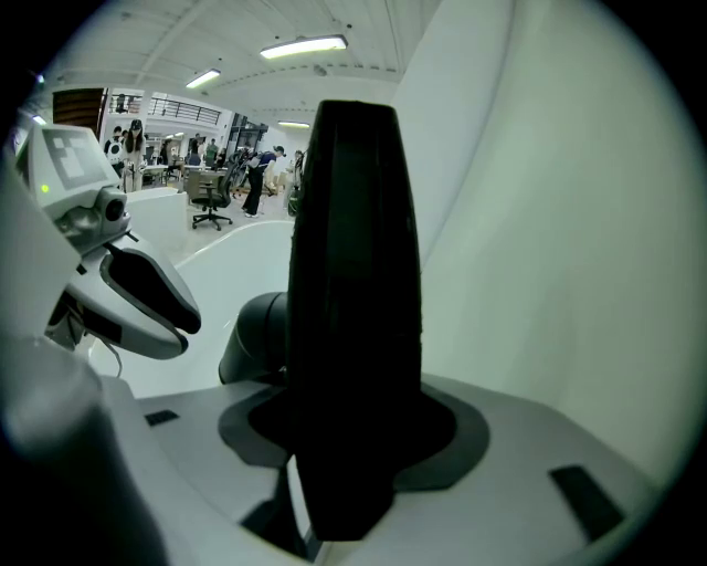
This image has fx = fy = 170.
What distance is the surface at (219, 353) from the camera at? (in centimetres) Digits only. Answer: 64.4
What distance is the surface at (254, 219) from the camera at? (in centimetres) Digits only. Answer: 291.2
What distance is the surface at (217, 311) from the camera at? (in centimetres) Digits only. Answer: 75.2
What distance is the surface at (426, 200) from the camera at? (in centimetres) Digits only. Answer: 29.4
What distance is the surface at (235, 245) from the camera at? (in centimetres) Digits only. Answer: 82.6
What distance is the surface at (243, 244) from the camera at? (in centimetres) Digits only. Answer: 87.3
